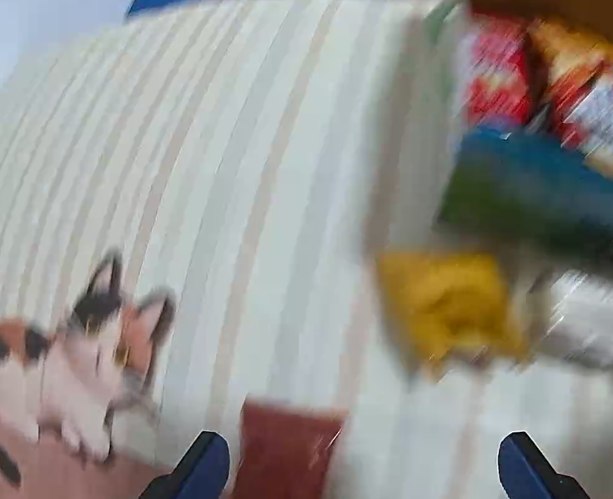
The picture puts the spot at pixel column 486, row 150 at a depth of sixteen centimetres.
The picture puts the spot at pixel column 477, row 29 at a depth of twenty-seven centimetres.
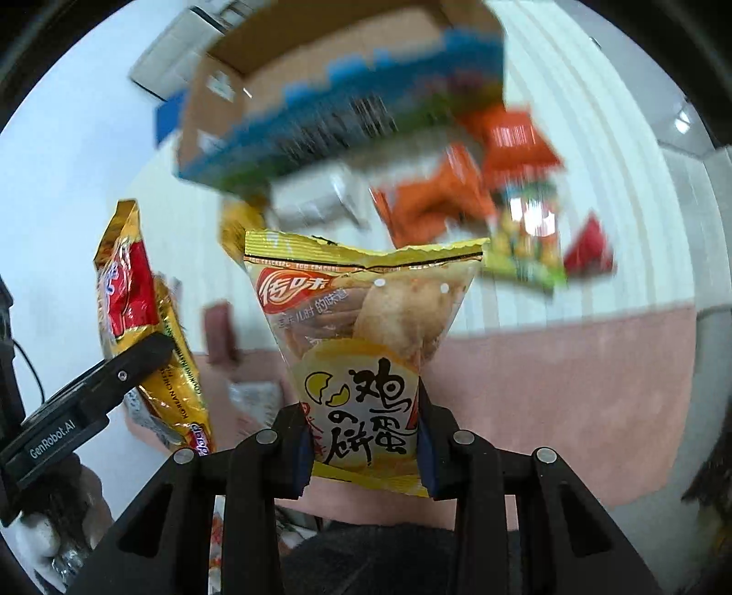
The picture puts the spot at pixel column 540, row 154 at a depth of nineteen centimetres.
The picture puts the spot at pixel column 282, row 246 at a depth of eight centimetres.
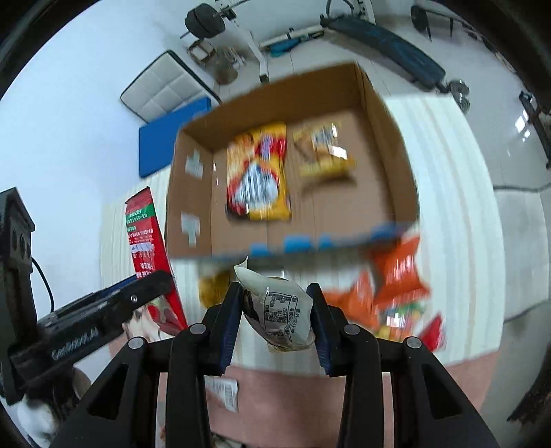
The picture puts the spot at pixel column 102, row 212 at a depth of sixty-eight centimetres.
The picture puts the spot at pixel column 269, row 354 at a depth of thirty-four centimetres.
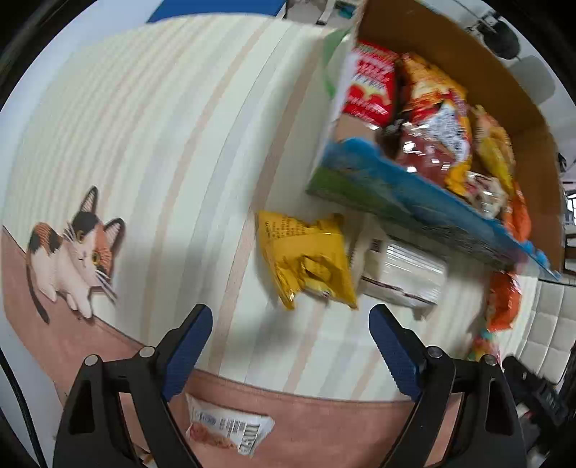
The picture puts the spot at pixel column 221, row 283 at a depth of twenty centimetres.
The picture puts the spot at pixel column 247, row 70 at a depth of twenty centimetres.
